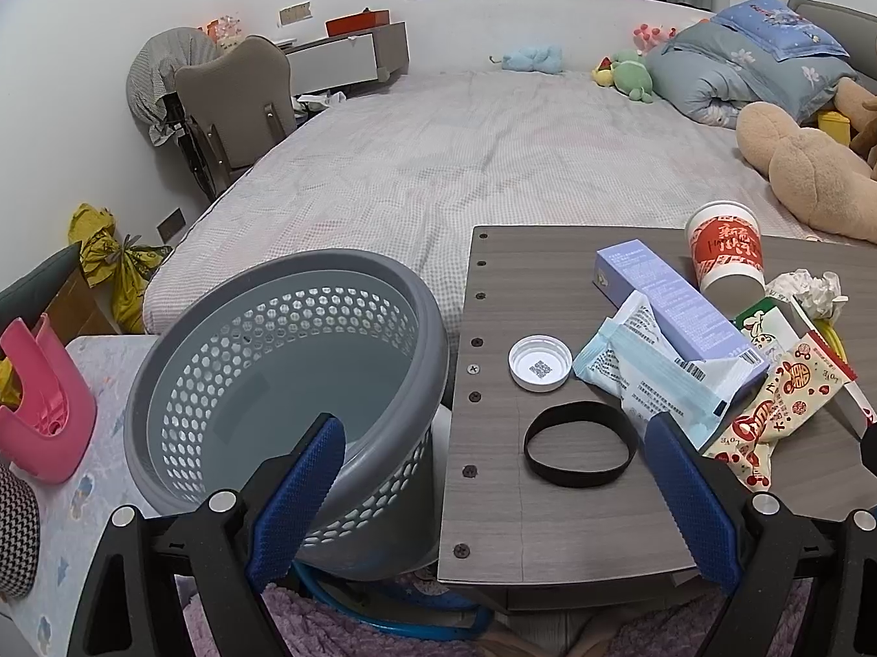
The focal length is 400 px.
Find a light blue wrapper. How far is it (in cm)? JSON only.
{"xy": [648, 377], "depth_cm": 20.4}
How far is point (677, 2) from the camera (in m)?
1.366
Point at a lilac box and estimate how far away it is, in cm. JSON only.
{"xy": [668, 299], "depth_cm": 25.4}
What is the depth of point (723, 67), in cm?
88.9
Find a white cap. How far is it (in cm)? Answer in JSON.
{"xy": [540, 364], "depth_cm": 25.8}
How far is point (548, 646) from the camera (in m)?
0.546
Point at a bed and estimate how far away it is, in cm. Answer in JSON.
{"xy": [493, 163], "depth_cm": 71.5}
